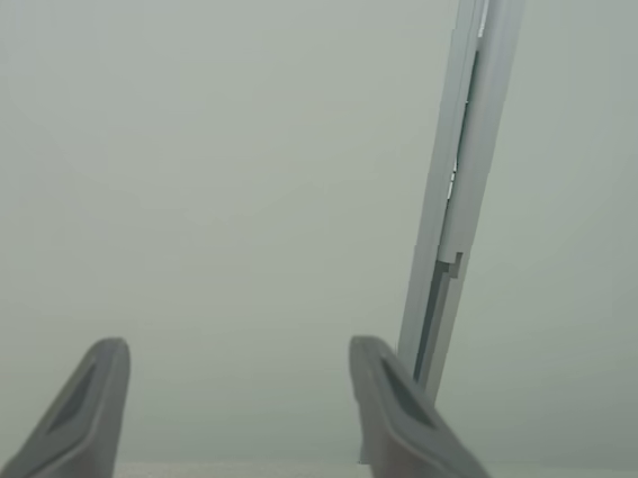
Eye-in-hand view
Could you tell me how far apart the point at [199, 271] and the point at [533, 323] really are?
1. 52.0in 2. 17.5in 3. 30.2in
2. 17.5in
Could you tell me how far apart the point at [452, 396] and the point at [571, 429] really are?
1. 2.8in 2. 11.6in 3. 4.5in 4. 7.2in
4. 7.2in
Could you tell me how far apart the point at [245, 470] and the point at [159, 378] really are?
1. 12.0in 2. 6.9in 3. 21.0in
1. 12.0in
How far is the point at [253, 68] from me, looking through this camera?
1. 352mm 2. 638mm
2. 638mm
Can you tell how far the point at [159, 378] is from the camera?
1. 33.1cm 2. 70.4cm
2. 70.4cm
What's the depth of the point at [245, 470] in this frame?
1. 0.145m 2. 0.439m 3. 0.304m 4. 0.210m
2. 0.439m
